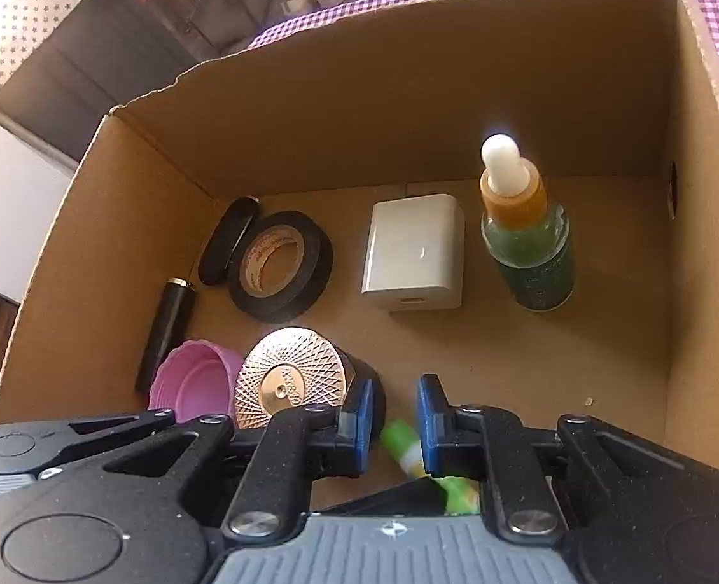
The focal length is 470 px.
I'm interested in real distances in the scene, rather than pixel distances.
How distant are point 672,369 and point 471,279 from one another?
0.101 meters

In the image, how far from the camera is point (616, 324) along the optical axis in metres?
0.181

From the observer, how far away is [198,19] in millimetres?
1439

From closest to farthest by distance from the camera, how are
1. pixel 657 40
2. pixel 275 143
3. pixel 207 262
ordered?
1. pixel 657 40
2. pixel 275 143
3. pixel 207 262

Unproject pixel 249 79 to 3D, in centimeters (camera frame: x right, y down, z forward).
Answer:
(-5.4, -10.0, 20.7)

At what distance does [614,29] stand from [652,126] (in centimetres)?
5.6

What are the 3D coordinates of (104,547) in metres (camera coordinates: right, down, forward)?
(-0.033, 0.033, 0.048)

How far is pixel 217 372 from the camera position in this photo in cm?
23.1

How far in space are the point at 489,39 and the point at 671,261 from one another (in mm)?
120

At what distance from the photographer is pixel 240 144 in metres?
0.256

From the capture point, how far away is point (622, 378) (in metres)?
0.172

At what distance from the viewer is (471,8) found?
14.4cm

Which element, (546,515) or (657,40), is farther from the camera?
(657,40)

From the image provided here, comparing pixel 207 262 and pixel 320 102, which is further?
pixel 207 262

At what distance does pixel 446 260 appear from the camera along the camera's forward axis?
0.202 metres

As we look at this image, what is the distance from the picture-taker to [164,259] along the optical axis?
28.2 centimetres

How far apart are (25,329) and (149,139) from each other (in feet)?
0.441

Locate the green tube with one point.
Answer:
(401, 443)
